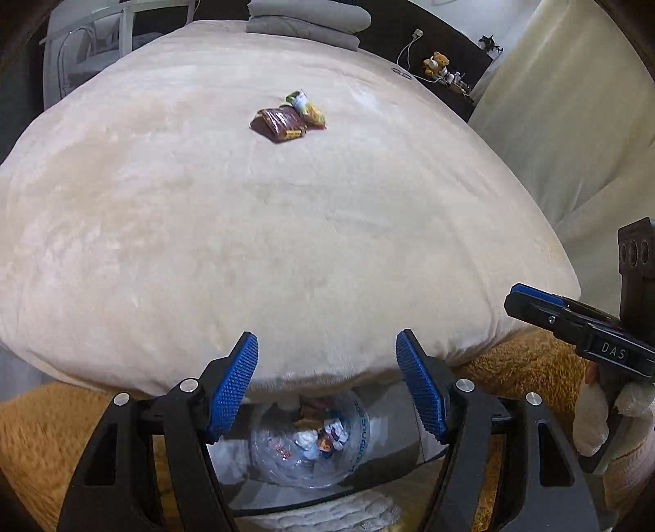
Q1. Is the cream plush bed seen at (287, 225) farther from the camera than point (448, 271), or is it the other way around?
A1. Point (448, 271) is farther.

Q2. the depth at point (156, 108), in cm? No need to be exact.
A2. 23 centimeters from the camera.

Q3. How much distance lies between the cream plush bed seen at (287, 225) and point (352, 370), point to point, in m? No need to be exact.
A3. Around 0.14 meters.

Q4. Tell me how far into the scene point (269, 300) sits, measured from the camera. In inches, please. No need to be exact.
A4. 7 inches from the camera.

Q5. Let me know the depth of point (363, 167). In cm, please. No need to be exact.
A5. Point (363, 167) sits about 29 centimeters away.

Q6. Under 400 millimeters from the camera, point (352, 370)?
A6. Yes

